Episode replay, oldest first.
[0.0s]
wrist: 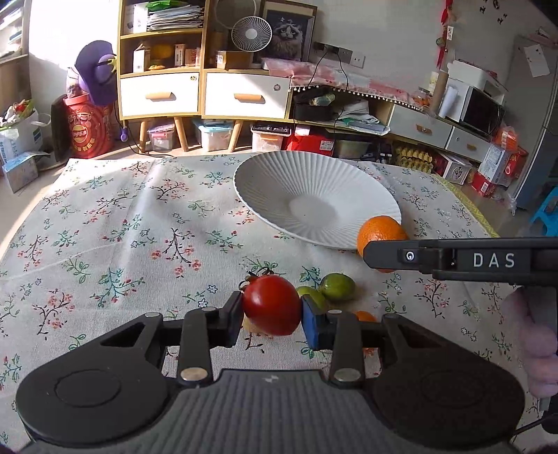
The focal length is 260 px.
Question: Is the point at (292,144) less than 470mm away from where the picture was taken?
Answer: No.

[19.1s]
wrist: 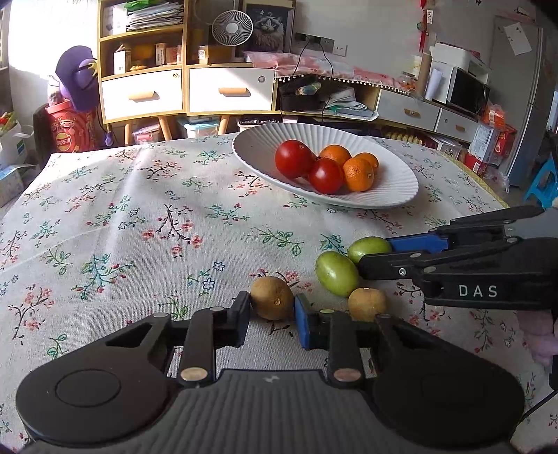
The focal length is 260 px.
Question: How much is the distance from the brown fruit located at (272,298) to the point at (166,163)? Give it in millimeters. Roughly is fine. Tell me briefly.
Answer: Looks like 239mm.

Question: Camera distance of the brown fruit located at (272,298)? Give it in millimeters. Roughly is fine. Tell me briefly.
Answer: Roughly 142mm from the viewpoint.

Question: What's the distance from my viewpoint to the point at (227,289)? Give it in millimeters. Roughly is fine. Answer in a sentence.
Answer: It's about 172mm away.

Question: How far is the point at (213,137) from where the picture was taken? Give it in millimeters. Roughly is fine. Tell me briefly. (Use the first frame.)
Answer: Approximately 1119mm.

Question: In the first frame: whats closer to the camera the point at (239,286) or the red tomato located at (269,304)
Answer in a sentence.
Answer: It's the red tomato located at (269,304).

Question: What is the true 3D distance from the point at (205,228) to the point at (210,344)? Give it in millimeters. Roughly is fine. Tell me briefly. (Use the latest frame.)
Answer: 141mm or so.

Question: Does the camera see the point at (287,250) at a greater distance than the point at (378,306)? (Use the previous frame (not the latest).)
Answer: Yes.

